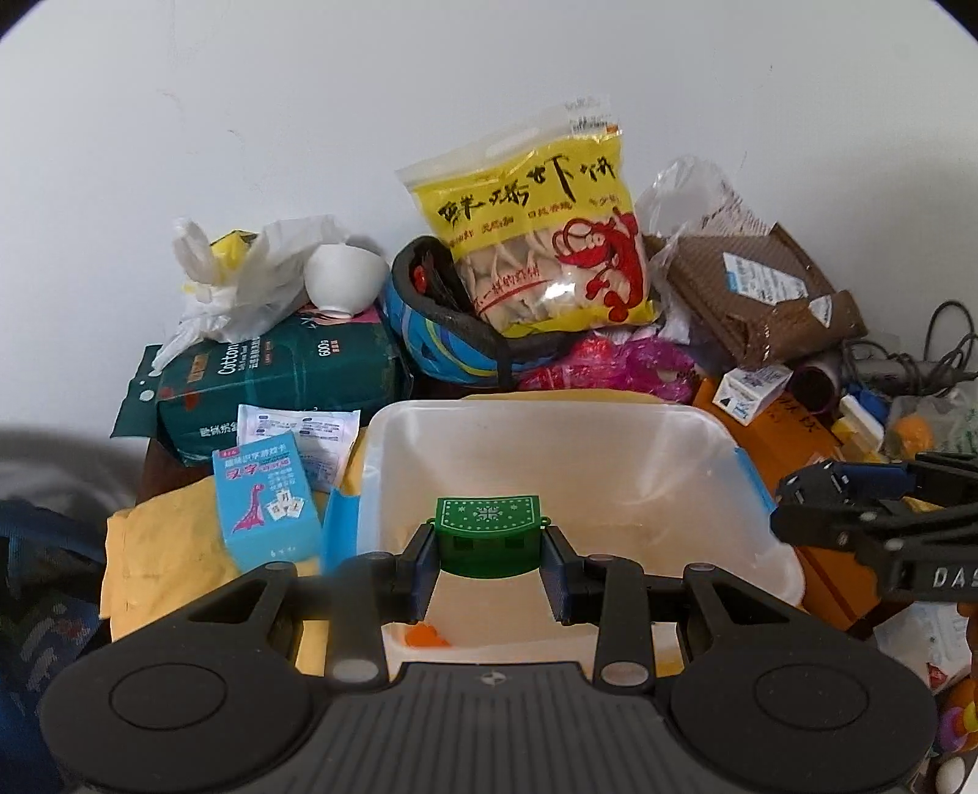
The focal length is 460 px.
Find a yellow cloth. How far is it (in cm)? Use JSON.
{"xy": [159, 549], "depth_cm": 29.8}
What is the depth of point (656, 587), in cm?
9.1
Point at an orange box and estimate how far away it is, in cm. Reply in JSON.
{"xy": [795, 439], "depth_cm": 40.5}
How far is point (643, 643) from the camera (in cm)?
6.7
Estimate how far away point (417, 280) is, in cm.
47.1
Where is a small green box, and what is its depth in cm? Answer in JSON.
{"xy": [489, 533], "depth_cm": 13.3}
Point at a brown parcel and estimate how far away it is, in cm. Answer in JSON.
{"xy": [764, 293], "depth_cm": 44.4}
